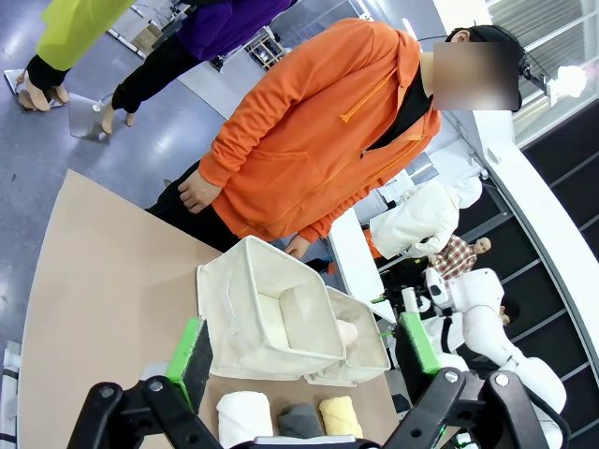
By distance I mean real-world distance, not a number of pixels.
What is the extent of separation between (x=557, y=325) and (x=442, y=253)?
1999mm

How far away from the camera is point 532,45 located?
310.8 cm

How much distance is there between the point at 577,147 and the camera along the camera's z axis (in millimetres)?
3514

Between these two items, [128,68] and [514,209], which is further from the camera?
[514,209]

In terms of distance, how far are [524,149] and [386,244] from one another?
3.431 m

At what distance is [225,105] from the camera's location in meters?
3.154

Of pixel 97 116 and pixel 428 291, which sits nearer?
pixel 428 291

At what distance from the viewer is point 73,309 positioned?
1.237ft

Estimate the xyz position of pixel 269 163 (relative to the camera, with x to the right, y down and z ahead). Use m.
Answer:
(-0.065, -0.151, 0.752)

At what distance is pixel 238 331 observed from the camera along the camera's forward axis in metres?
0.526

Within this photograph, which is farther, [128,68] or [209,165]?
[128,68]

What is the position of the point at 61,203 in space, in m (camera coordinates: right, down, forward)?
(-0.368, -0.042, 0.437)

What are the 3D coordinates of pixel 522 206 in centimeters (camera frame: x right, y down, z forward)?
(304.4, -32.4, 388.2)

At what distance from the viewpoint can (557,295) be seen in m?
3.304

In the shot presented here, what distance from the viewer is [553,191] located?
3.645 m

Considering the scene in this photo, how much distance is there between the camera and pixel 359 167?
31.15 inches

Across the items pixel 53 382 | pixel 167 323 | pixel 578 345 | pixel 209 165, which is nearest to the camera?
pixel 53 382

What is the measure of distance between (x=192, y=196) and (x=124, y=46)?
2.412 meters

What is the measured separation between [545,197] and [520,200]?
0.367 meters

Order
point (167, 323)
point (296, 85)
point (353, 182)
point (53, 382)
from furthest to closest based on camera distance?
point (353, 182)
point (296, 85)
point (167, 323)
point (53, 382)

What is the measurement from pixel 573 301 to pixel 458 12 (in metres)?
3.453

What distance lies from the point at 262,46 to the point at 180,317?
13.278 feet

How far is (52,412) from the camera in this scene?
0.900ft
